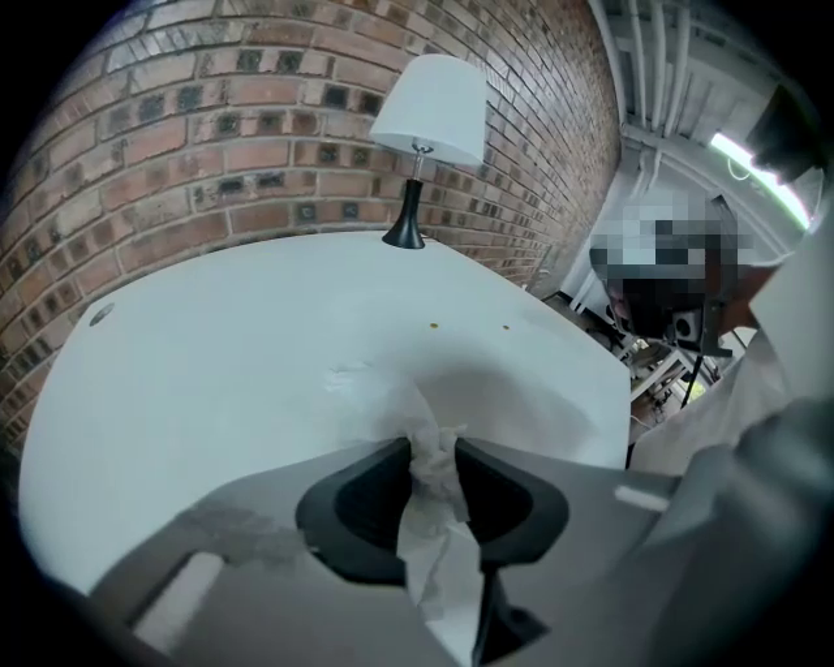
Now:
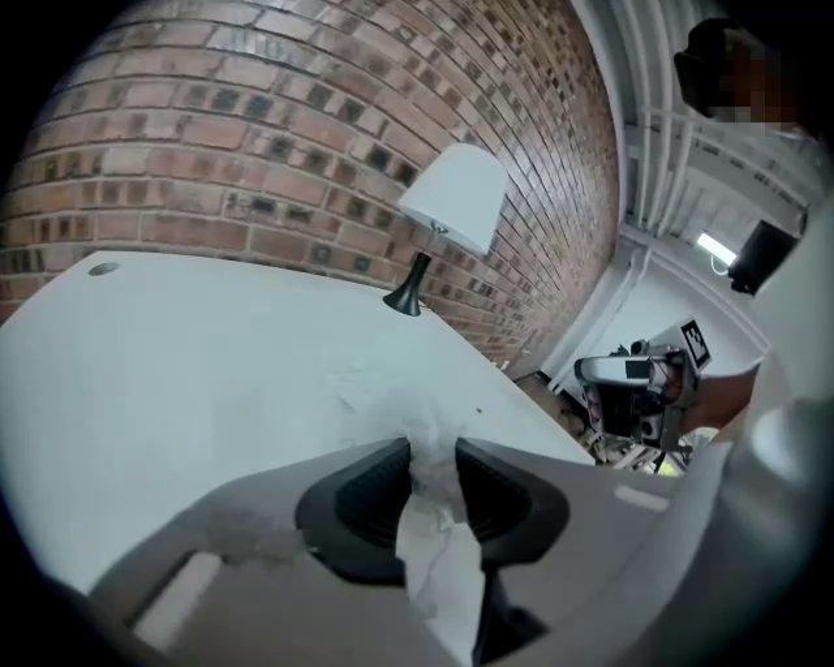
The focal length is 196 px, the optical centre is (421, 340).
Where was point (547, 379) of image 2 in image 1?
[569, 299]
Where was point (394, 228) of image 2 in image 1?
[374, 163]
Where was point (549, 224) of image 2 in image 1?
[544, 128]
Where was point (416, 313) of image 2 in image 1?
[420, 245]
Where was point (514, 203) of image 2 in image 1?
[499, 110]
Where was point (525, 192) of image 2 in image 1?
[509, 96]
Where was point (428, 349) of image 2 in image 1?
[440, 277]
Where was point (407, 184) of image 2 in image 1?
[374, 113]
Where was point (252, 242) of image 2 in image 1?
[233, 226]
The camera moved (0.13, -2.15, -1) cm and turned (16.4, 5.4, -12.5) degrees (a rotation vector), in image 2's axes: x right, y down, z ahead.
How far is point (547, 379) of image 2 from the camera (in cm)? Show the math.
Same point in image 1: (569, 299)
Lens distortion: too large to triangulate
Depth ≈ 264.3 cm
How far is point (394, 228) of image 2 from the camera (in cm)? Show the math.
Same point in image 1: (374, 163)
Lens distortion: too large to triangulate
Depth ≈ 44.8 cm
